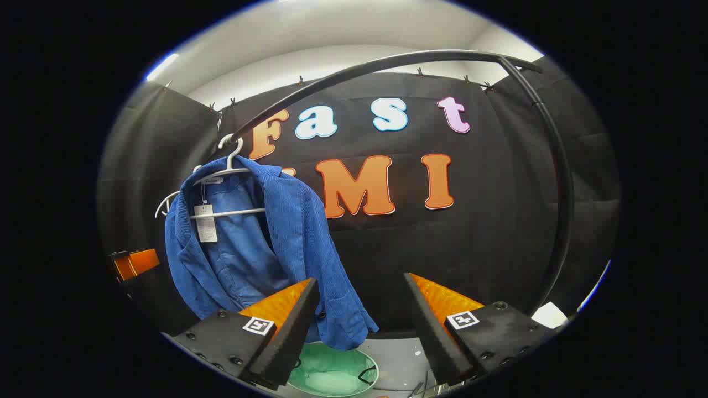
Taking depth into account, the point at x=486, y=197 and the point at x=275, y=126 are 53 in apart.
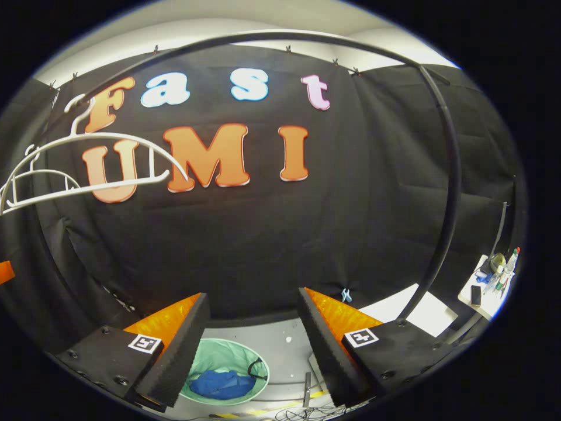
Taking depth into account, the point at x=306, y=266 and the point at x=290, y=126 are 37 in apart.
